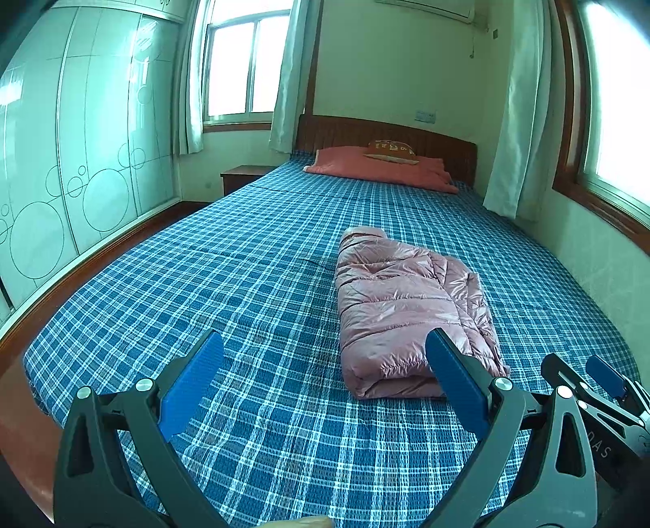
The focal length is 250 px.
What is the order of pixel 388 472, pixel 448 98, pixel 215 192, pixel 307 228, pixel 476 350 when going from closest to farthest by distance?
pixel 388 472
pixel 476 350
pixel 307 228
pixel 448 98
pixel 215 192

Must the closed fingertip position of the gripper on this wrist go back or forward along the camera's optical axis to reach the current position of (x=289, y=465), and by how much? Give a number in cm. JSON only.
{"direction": "forward", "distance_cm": 6.8}

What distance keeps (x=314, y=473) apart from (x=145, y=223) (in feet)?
7.873

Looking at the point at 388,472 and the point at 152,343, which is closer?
the point at 388,472

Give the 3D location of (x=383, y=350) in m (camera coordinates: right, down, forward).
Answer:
(0.066, 0.097, 0.270)

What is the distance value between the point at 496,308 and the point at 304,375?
0.447 meters

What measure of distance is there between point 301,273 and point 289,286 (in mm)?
51

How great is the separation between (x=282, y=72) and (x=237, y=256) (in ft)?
5.325

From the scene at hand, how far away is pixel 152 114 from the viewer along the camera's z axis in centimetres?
152.3

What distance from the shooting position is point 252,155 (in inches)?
75.89

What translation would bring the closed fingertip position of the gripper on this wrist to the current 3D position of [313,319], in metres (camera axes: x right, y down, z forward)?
(-0.021, 0.054, 0.276)

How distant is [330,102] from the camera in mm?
1671

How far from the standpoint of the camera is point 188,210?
2203 mm

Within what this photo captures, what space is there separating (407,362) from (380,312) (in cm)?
9.1

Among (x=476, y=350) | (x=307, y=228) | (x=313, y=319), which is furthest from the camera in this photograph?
(x=307, y=228)

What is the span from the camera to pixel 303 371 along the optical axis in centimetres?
31.6

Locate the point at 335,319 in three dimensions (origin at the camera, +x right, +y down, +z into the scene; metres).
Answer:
(0.017, 0.090, 0.414)

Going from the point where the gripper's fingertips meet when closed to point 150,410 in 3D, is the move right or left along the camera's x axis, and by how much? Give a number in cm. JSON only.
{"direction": "left", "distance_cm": 5.3}

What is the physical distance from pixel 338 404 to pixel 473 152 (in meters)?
2.046

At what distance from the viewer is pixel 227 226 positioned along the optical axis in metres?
0.675

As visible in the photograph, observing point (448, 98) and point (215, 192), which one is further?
point (215, 192)

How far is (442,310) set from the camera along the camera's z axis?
0.333 metres

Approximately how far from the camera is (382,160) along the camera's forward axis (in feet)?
4.685

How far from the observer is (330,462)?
0.673 ft

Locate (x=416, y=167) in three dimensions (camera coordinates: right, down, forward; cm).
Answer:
(57.5, -62.3, 142.7)

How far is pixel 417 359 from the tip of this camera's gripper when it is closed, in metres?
0.174

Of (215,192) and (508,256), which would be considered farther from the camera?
(215,192)
